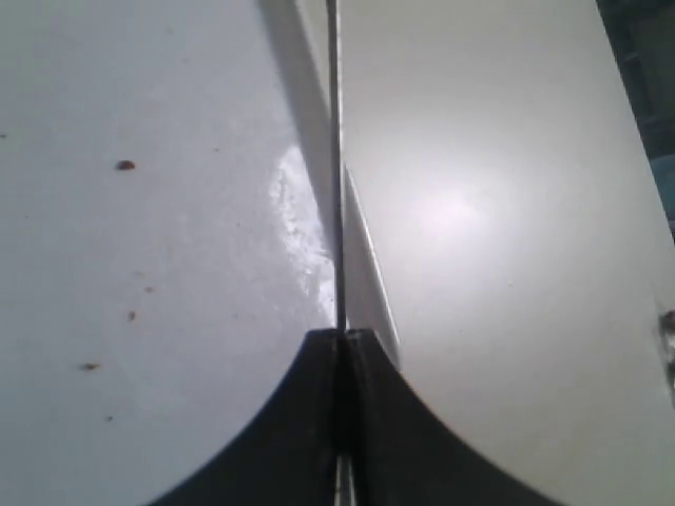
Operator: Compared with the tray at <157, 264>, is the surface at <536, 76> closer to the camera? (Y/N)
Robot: N.
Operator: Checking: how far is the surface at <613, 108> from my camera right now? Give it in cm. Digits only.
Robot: 58.4
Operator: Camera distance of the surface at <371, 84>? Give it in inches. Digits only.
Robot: 11.1
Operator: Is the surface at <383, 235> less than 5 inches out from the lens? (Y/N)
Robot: N.
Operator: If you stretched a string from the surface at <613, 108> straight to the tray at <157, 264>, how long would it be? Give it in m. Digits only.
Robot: 0.572
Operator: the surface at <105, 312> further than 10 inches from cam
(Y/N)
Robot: N.
